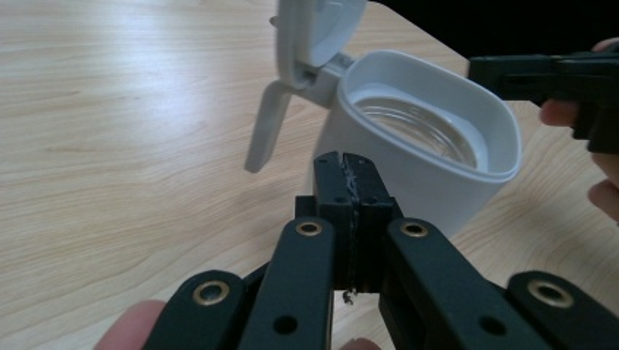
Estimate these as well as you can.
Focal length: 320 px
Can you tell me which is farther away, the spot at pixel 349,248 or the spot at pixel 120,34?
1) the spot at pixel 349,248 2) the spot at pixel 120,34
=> 2
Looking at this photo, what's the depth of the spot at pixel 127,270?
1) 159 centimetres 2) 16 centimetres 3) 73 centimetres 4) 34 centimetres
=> 2
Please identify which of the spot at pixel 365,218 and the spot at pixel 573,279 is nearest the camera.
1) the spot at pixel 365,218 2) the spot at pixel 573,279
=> 1
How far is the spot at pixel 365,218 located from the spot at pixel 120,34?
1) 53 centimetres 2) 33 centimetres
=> 2
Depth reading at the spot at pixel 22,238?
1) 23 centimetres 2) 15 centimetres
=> 2
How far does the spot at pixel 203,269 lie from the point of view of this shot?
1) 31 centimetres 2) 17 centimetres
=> 2
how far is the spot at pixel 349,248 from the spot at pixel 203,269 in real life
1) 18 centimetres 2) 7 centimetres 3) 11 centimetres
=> 3
